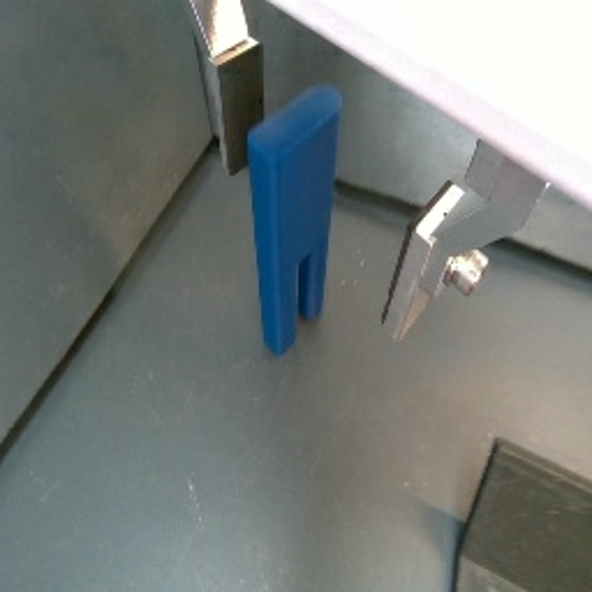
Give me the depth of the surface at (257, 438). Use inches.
Approx. 7.1 inches.
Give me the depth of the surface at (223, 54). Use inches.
Approx. 5.6 inches.
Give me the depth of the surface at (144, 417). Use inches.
Approx. 7.3 inches.
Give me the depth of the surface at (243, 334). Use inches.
Approx. 8.2 inches.
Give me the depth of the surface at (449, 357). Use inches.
Approx. 7.9 inches.
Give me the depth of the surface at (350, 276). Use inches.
Approx. 8.9 inches.
